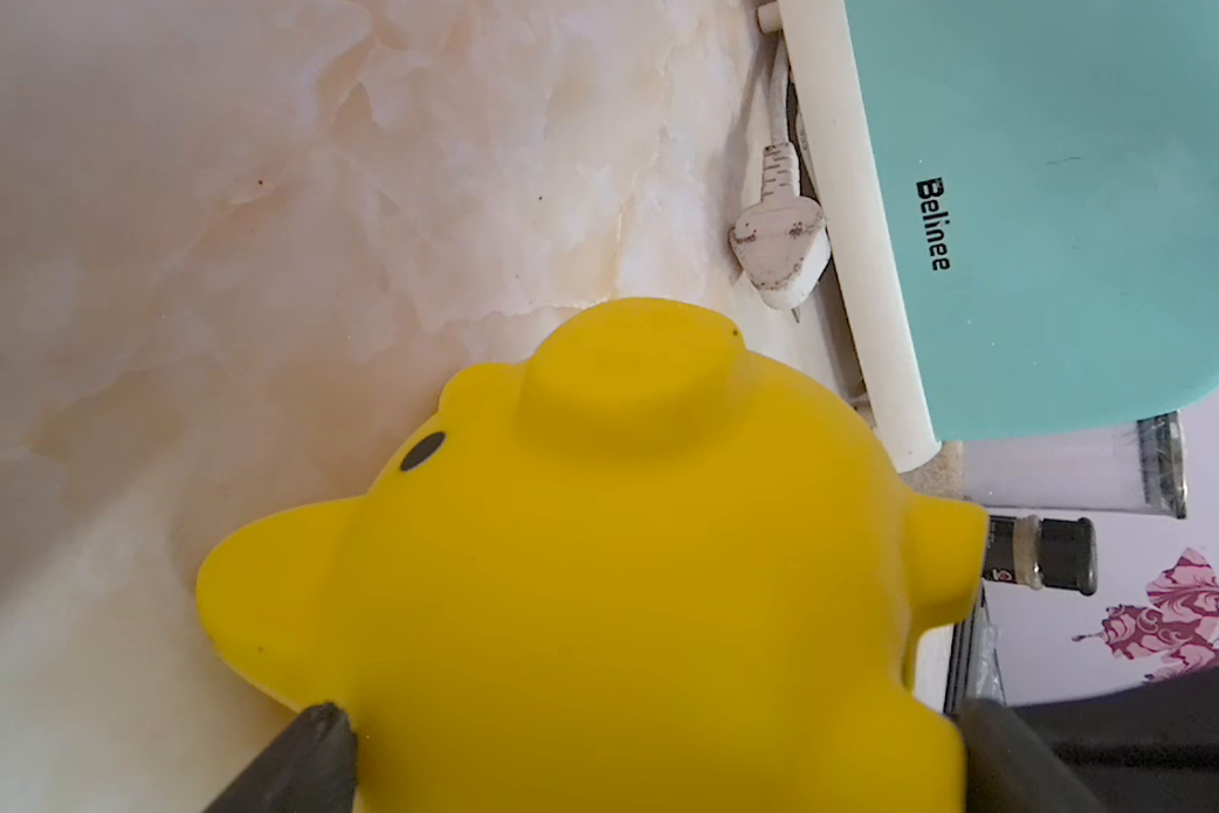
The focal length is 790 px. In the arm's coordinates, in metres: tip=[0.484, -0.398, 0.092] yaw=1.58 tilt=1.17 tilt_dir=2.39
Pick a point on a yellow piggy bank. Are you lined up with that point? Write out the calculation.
Yellow piggy bank: at (613, 607)
Where the gripper would land if lowered straight down: (641, 750)
Offset right in the picture: about -0.007 m
Offset up in the picture: about 0.016 m
Picture right, in the arm's axes = (cos(yaw), sin(yaw)) = (cos(1.58), sin(1.58)) = (-0.009, 1.000)
Picture up, in the arm's axes = (-sin(yaw), cos(yaw)) = (-1.000, -0.009)
Move = offset right * picture right + offset up * picture up = -0.007 * (-0.009, 1.000) + 0.016 * (-1.000, -0.009) = (-0.016, -0.007) m
New position = tip + move = (0.484, -0.398) + (-0.016, -0.007) = (0.468, -0.405) m
Distance to move = sqrt((-0.016)^2 + (-0.007)^2) = 0.017 m
Lined up (within 0.02 m)? 0.017 < 0.02, so yes
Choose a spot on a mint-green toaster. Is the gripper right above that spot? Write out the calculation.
Mint-green toaster: at (1026, 27)
Where the gripper would land if lowered straight down: (641, 750)
Offset right in the picture: about 0.250 m
Offset up in the picture: about 0.218 m
Picture right, in the arm's axes = (cos(yaw), sin(yaw)) = (cos(1.58), sin(1.58)) = (-0.009, 1.000)
Picture up, in the arm's axes = (-sin(yaw), cos(yaw)) = (-1.000, -0.009)
Move = offset right * picture right + offset up * picture up = 0.250 * (-0.009, 1.000) + 0.218 * (-1.000, -0.009) = (-0.220, 0.248) m
New position = tip + move = (0.484, -0.398) + (-0.220, 0.248) = (0.264, -0.150) m
Distance to move = sqrt((-0.220)^2 + 0.248^2) = 0.332 m
Lined up (within 0.02 m)? 0.332 >= 0.02, so no
